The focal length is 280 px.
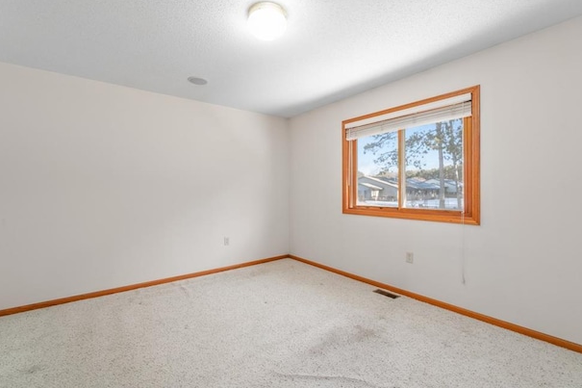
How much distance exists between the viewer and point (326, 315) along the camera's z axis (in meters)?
2.51

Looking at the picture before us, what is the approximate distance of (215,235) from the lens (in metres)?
3.85

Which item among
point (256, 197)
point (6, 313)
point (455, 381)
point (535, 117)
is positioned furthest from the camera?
point (256, 197)

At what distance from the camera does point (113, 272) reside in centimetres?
308

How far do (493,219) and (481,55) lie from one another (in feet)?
4.64

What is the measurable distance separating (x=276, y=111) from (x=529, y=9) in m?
2.97

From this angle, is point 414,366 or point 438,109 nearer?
point 414,366

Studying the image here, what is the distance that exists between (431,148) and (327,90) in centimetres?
137

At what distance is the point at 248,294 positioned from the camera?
119 inches

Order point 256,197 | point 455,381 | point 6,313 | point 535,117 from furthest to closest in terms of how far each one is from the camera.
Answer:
point 256,197, point 6,313, point 535,117, point 455,381

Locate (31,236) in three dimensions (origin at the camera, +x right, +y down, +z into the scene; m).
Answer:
(-2.52, 0.41, 2.65)

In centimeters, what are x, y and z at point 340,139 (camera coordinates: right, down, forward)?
(66, -75, 374)

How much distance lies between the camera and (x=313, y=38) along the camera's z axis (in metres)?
2.18

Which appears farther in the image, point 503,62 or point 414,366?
point 503,62

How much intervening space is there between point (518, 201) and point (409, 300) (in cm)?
134

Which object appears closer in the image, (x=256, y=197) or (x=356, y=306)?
(x=356, y=306)

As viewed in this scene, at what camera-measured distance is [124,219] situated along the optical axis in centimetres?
316

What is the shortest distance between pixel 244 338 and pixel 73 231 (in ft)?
7.15

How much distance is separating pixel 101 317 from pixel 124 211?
1169 millimetres

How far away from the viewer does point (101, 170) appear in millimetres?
3018

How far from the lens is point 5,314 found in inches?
98.6

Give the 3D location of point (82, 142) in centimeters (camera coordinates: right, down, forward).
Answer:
(-223, -56, 291)

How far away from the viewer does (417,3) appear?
5.90 ft
